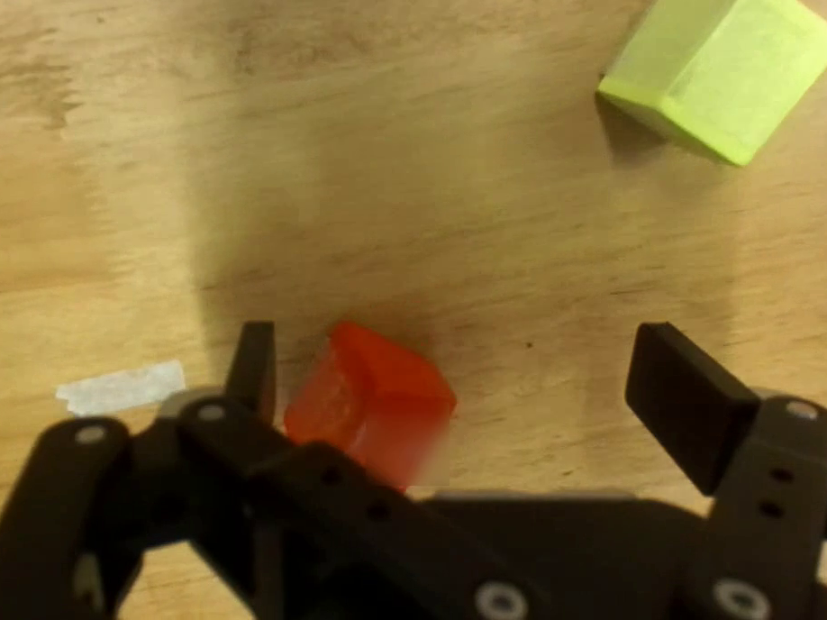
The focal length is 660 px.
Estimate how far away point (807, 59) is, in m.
0.15
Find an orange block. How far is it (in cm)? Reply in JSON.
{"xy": [392, 377], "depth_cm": 17.2}
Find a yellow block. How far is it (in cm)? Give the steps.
Location: (735, 70)
Edges: (647, 10), (789, 113)
Span in pixels = √((789 − 647)² + (113 − 10)²) = 175 px
Physical span ≈ 4.3 cm
Distance = focal length × physical span / span in pixels = 660 × 4.3 / 175 = 16.2 cm
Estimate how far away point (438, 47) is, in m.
0.18
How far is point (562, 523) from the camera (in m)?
0.09
